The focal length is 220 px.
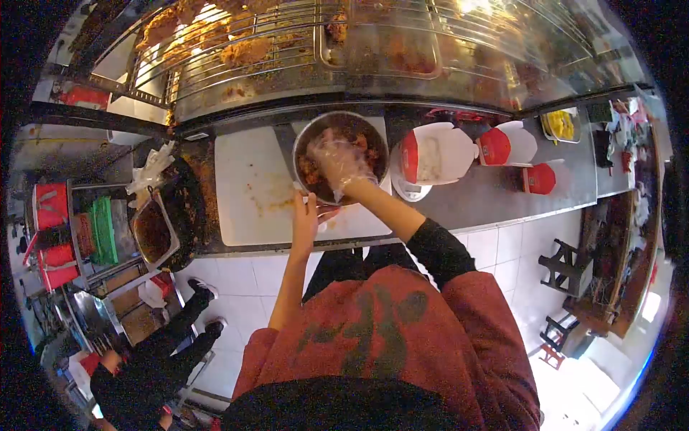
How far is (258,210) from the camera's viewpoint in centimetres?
51.6

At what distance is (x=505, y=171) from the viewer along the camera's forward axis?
52.0cm

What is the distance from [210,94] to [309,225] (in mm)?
363

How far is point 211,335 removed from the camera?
1337 millimetres

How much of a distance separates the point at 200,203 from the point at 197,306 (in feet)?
4.438

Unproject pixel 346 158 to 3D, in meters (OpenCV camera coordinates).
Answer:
(0.005, -0.101, 0.404)

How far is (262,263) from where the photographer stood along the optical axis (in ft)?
4.730

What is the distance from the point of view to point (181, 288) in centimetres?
128.2

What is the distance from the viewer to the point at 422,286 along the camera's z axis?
0.265 m

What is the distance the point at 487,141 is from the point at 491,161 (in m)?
0.053

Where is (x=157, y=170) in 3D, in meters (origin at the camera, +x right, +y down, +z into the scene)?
(-0.512, -0.116, 0.432)

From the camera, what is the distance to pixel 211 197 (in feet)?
1.653

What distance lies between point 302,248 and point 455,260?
9.98 inches

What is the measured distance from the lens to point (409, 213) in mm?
338

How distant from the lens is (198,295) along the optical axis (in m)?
1.328

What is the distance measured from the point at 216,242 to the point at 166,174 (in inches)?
9.45

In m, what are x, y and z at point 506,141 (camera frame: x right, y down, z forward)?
(0.383, -0.167, 0.394)
